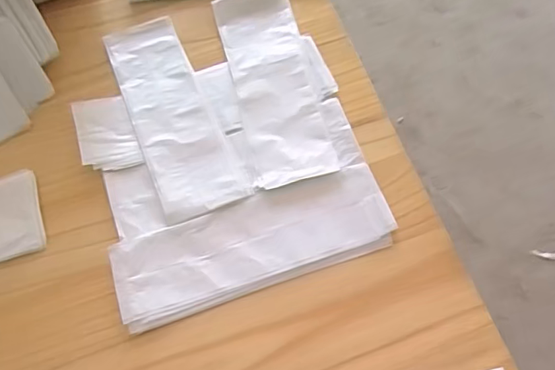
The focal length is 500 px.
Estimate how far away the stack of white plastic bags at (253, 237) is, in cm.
47.3
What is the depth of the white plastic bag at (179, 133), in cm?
52.8
